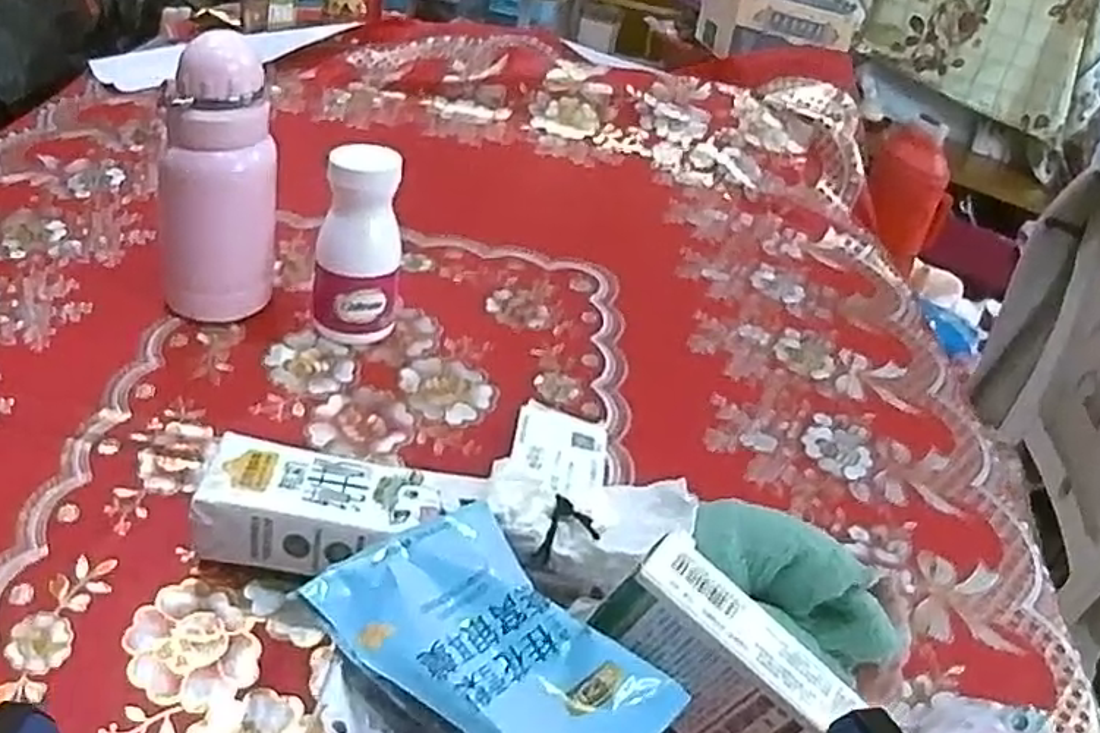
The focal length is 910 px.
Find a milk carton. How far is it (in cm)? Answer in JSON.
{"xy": [309, 519], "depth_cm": 35.3}
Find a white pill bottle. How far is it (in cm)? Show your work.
Location: (361, 248)
Edge pixels: (350, 342), (367, 143)
Span in pixels = √((367 - 350)² + (342 - 143)²) = 200 px
Real span ≈ 11.2 cm
Depth = focal length · real span / span in pixels = 910 · 11.2 / 200 = 51.0 cm
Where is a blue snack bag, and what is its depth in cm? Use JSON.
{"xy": [500, 658], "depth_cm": 30.1}
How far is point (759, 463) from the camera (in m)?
0.479
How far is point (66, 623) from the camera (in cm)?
34.3
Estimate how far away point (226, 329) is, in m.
0.515
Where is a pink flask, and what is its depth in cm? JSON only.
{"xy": [217, 182], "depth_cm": 45.8}
